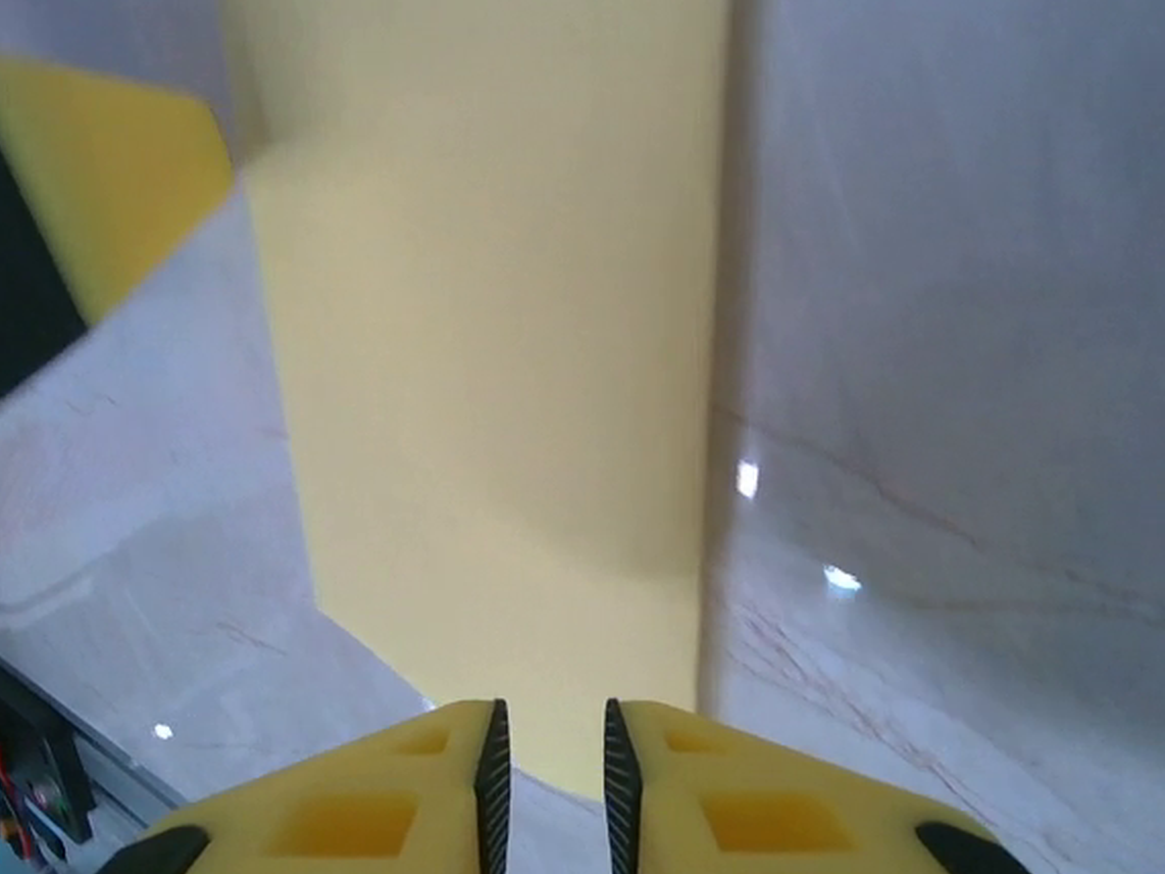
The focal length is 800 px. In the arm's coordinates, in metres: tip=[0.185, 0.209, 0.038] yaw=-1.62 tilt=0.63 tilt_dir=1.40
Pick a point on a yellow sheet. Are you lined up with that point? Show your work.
Yellow sheet: pixel (482, 123)
Spot straight below the gripper: (691, 602)
Gap right in the picture ≈ -0.036 m
Gap up in the picture ≈ 0.066 m
Picture right, in the arm's axes = (cos(yaw), sin(yaw)) = (cos(-1.62), sin(-1.62)) = (-0.049, -0.999)
Picture up, in the arm's axes = (-sin(yaw), cos(yaw)) = (0.999, -0.049)
Move = gap right × picture right + gap up × picture up = -0.036 × (-0.049, -0.999) + 0.066 × (0.999, -0.049) = (0.068, 0.033) m
Goal = tip + move = (0.185, 0.209) + (0.068, 0.033) = (0.253, 0.242) m
Length of the move = √(0.068² + 0.033²) = 0.076 m
Lined up (within 0.02 m)? 0.076 ≥ 0.02, so no
